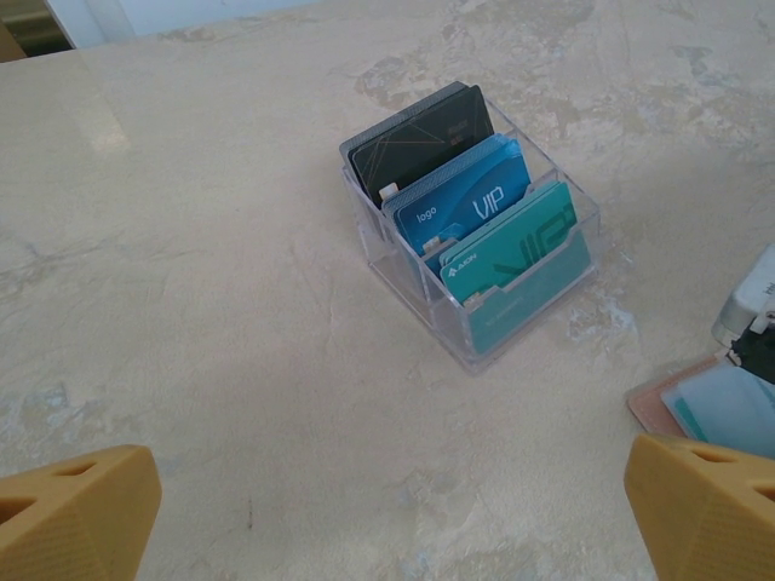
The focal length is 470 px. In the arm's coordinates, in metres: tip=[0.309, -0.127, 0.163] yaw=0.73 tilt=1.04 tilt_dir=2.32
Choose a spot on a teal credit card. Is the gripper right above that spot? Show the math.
Teal credit card: pixel (523, 239)
Spot straight below the gripper: (392, 538)
Error right in the picture ≈ 0.071 m
Error up in the picture ≈ 0.139 m
Picture right, in the arm's axes = (cos(yaw), sin(yaw)) = (cos(0.73), sin(0.73)) = (0.745, 0.667)
Picture up, in the arm's axes = (-sin(yaw), cos(yaw)) = (-0.667, 0.745)
Move = error right × picture right + error up × picture up = 0.071 × (0.745, 0.667) + 0.139 × (-0.667, 0.745) = (-0.040, 0.151) m
Target = tip + move = (0.309, -0.127) + (-0.040, 0.151) = (0.269, 0.024) m
Distance to move = √((-0.040)² + 0.151²) = 0.156 m
Lined up (within 0.02 m)? 0.156 ≥ 0.02, so no
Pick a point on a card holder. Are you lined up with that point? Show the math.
Card holder: pixel (477, 329)
Spot straight below the gripper: (392, 538)
Error right in the picture ≈ 0.044 m
Error up in the picture ≈ 0.093 m
Picture right, in the arm's axes = (cos(yaw), sin(yaw)) = (cos(0.73), sin(0.73)) = (0.745, 0.667)
Picture up, in the arm's axes = (-sin(yaw), cos(yaw)) = (-0.667, 0.745)
Move = error right × picture right + error up × picture up = 0.044 × (0.745, 0.667) + 0.093 × (-0.667, 0.745) = (-0.029, 0.099) m
Target = tip + move = (0.309, -0.127) + (-0.029, 0.099) = (0.280, -0.028) m
Distance to move = √((-0.029)² + 0.099²) = 0.103 m
Lined up (within 0.02 m)? 0.103 ≥ 0.02, so no
